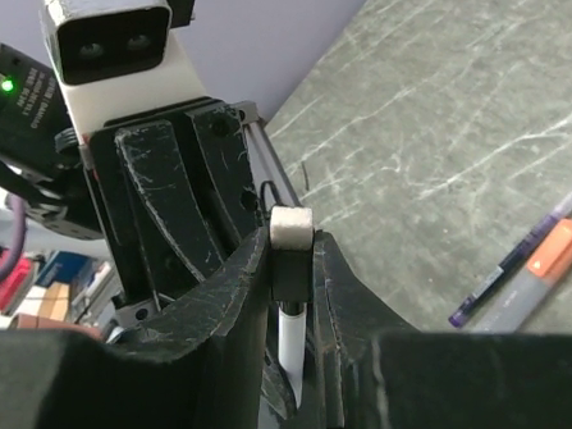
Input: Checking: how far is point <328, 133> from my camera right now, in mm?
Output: roughly 609 millimetres
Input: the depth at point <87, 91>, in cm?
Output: roughly 20.5 centimetres
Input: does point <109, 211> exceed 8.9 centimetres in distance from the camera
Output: yes
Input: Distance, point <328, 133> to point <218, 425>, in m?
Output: roughly 0.556 metres
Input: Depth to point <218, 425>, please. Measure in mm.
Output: roughly 71 millimetres
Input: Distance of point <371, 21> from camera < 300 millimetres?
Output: no
